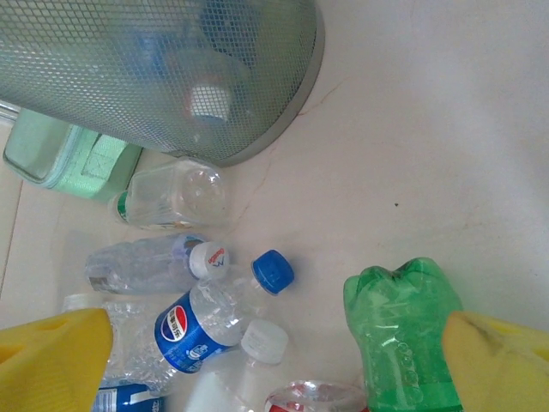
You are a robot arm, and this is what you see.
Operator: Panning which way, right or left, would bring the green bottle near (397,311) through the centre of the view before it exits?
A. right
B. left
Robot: A
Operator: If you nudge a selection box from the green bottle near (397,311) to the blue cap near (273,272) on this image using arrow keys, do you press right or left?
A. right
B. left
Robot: B
